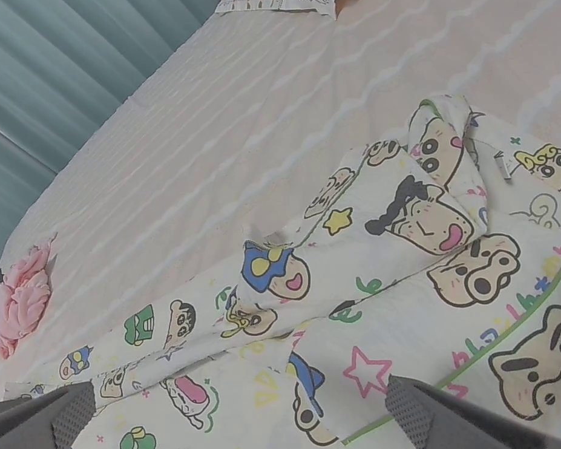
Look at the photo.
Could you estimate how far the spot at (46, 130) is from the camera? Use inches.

About 53.1in.

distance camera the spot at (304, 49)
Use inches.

About 17.7in.

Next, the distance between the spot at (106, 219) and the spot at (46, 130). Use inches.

About 52.2in.

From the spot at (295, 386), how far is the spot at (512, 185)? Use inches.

About 7.3in.

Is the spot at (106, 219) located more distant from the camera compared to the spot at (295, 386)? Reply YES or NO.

YES.

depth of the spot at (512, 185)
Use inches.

About 7.1in.

